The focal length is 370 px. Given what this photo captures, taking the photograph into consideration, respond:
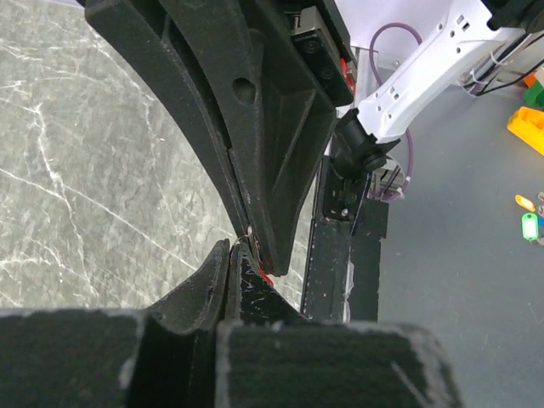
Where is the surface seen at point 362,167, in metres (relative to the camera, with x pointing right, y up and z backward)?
(0.136, 0.055, -0.568)

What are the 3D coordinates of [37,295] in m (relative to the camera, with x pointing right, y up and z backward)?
(-0.344, -0.134, -0.514)

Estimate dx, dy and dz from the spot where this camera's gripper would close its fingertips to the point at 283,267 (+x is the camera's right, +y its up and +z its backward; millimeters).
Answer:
(20, -9, -11)

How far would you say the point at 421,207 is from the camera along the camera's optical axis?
0.662m

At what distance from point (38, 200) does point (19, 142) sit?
4.64 inches

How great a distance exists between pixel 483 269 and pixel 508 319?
0.276 ft

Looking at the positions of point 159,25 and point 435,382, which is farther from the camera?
point 159,25

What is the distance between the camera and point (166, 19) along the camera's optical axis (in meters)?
0.114

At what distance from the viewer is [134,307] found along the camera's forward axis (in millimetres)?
529

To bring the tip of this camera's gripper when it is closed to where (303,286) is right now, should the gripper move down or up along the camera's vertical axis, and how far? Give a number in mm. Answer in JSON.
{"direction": "down", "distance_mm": 111}

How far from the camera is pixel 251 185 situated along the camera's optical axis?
13.9 cm

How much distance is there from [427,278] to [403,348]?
0.640 metres

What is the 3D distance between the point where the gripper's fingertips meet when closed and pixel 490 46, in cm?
38.5

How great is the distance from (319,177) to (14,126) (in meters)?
0.536

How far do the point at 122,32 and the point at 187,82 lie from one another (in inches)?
1.00

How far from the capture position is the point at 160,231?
577mm

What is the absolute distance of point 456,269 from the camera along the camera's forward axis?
24.80 inches

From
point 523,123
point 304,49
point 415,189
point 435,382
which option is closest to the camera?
point 435,382

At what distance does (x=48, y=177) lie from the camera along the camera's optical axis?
581 mm

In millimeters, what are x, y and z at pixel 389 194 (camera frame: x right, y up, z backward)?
(205, 17, -658)

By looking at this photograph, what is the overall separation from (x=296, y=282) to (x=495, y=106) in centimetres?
56.9

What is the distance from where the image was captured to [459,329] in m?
0.593

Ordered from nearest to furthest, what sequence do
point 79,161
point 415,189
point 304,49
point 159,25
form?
point 159,25 → point 304,49 → point 79,161 → point 415,189

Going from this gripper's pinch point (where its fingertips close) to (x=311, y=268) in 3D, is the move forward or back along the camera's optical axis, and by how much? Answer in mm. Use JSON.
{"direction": "forward", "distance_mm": 444}

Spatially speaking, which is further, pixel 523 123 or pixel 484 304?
pixel 523 123

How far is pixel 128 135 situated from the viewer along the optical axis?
24.86 inches

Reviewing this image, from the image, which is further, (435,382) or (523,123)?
(523,123)
